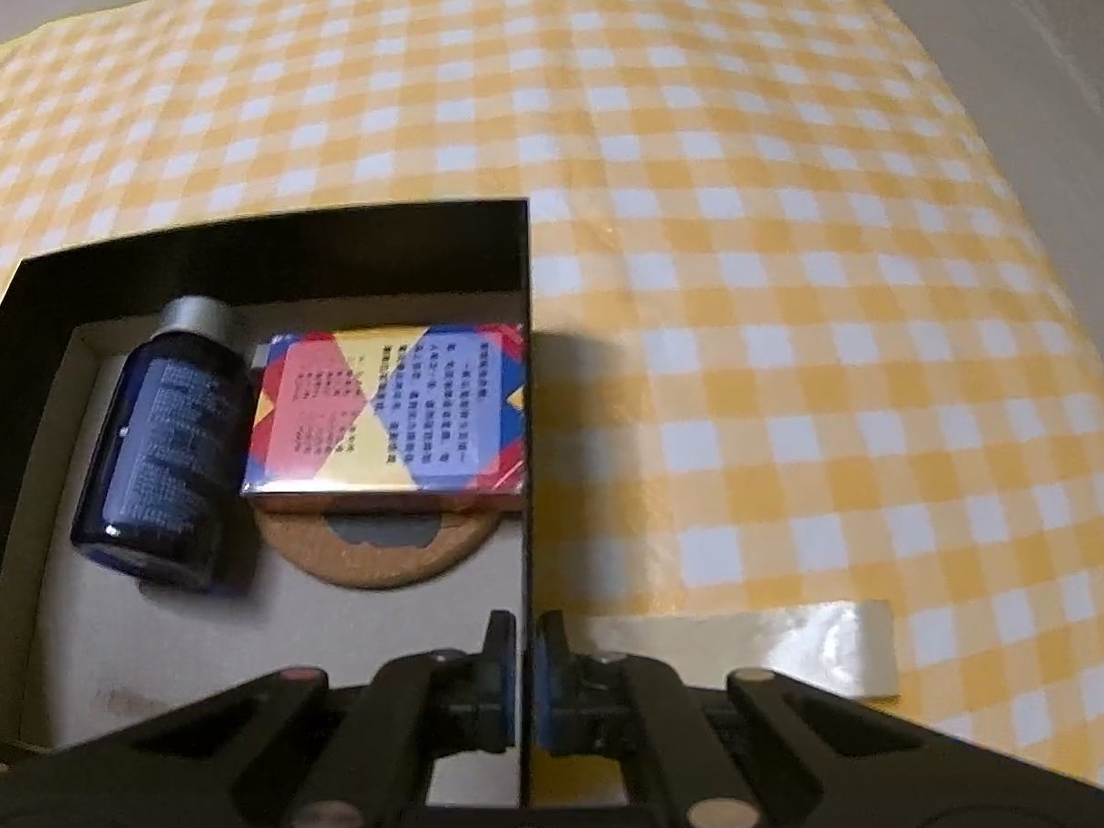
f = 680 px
the bottle at [165, 469] camera depth: 18.3 centimetres
the cork coaster span across: 2.4 centimetres
real distance the cork coaster at [413, 547] to the box at [29, 649]: 16.5 centimetres
measured depth of the box at [29, 649]: 20.2 centimetres
the cork coaster z-depth: 21.3 centimetres
